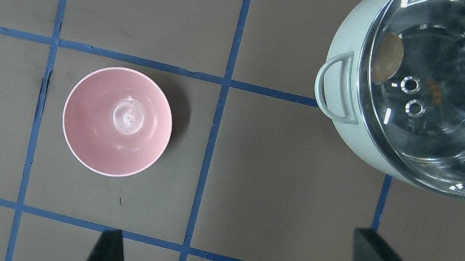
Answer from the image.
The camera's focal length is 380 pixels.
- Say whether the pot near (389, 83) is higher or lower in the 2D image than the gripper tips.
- higher
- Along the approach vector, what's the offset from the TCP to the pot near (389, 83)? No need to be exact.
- 12 inches
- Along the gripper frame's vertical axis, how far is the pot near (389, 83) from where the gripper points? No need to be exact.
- 2 inches up
